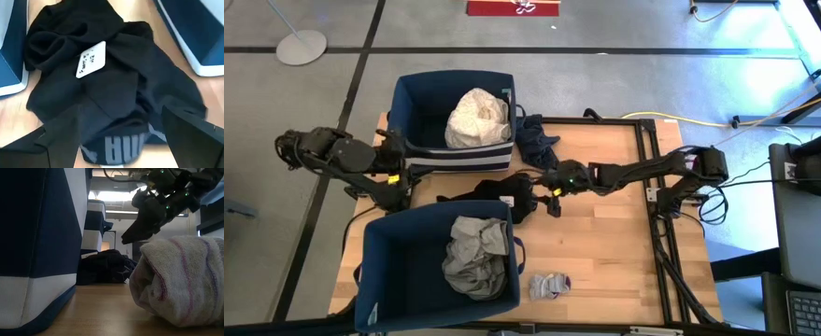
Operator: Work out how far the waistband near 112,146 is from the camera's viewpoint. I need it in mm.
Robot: roughly 173 millimeters
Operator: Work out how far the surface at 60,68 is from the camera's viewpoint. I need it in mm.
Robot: roughly 205 millimeters
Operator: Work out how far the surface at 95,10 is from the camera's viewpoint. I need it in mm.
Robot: roughly 253 millimeters
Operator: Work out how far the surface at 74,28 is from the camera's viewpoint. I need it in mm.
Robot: roughly 231 millimeters
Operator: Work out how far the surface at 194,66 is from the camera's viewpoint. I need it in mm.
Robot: roughly 262 millimeters
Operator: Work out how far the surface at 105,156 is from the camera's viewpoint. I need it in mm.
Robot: roughly 176 millimeters
